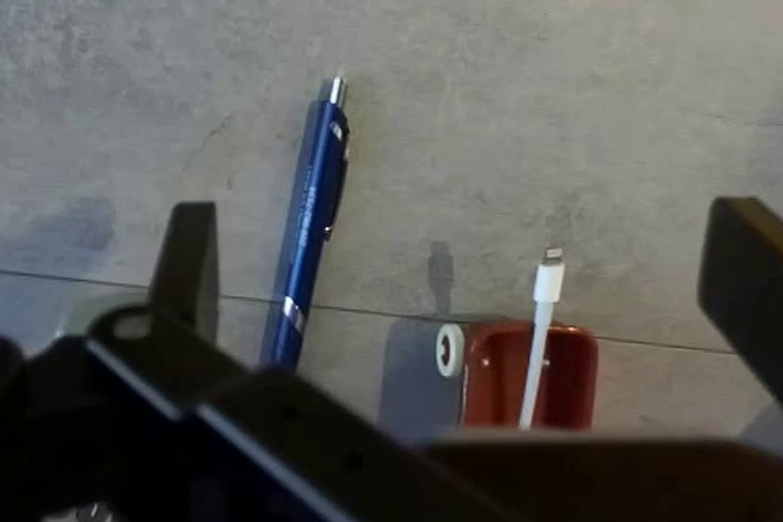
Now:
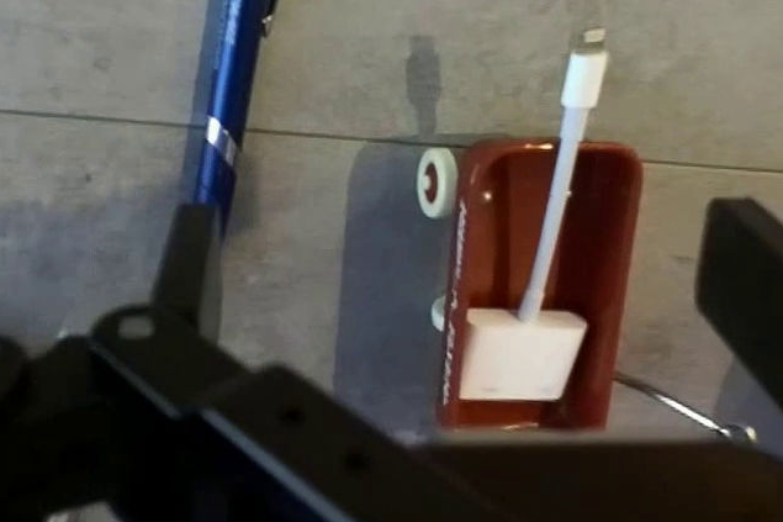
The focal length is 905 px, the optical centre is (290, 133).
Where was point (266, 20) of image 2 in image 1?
[328, 229]
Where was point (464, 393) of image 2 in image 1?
hidden
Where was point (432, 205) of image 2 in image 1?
[446, 367]
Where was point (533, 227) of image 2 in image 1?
[519, 387]
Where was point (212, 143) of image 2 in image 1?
[287, 315]
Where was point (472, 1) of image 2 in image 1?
[476, 217]
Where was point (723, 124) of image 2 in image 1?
[674, 312]
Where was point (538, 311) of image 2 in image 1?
hidden
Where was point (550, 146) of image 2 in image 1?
[528, 328]
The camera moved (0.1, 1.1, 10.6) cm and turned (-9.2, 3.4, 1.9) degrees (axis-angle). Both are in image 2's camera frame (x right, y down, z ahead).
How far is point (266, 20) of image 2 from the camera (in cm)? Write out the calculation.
In image 1: (328, 229)
Lens distortion: small
Corrected for the turn = (328, 229) rotated by (9.2, -3.4, -1.9) degrees = (275, 83)
Disparity in y = 83 - 20 = 63 px
Pixels from centre = 83 - 133 = -50 px
Depth = (focal length × move down - pixels from centre × move ahead) / disparity = (905 × 1.1 - (-50) × 10.6) / 63 = (995.5 - (-530)) / 63 = 1525.5 / 63 = 24.2 cm
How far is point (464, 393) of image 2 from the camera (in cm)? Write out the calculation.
In image 1: hidden, so can't triangulate
Estimated depth ≈ 25.6 cm
